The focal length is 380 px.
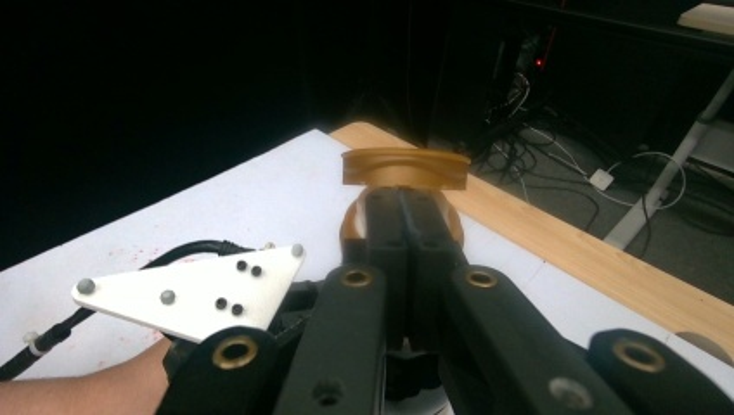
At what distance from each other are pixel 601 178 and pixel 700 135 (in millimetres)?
364

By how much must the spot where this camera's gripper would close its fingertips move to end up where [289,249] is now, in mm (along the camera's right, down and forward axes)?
(-46, 14, 70)

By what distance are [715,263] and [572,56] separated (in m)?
1.023

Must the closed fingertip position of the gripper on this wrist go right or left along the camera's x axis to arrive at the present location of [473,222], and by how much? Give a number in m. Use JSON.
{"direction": "right", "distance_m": 0.120}

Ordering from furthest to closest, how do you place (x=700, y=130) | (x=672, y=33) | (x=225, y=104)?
(x=700, y=130)
(x=225, y=104)
(x=672, y=33)

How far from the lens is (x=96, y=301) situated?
0.136 meters

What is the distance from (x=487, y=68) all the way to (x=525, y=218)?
3.746 feet

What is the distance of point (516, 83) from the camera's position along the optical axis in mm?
1794

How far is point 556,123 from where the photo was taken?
1.930 meters

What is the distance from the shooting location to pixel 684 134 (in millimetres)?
1377

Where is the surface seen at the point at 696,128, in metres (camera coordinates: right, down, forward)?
(1.118, -0.265, 1.264)

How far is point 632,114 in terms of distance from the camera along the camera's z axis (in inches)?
59.27

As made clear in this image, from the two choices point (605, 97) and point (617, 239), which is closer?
point (617, 239)

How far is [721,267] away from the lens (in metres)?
1.262

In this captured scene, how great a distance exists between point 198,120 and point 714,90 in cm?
163.3

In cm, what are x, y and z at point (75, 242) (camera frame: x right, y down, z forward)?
(-33.3, 4.1, 42.7)

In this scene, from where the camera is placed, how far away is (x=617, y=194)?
155.7cm

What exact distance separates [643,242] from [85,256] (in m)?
1.603

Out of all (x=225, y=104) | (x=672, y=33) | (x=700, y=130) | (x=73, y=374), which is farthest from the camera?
(x=700, y=130)

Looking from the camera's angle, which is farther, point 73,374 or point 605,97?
point 605,97

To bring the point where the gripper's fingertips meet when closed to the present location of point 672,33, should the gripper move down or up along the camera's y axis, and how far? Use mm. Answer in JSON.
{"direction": "up", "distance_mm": 365}

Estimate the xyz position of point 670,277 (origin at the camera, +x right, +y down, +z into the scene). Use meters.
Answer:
(0.338, 0.078, 0.415)

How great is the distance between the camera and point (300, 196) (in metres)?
0.492

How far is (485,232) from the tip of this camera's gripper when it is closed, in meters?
0.354

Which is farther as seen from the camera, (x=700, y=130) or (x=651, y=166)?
(x=651, y=166)

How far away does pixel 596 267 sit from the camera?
1.402 ft

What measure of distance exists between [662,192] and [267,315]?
1749 millimetres
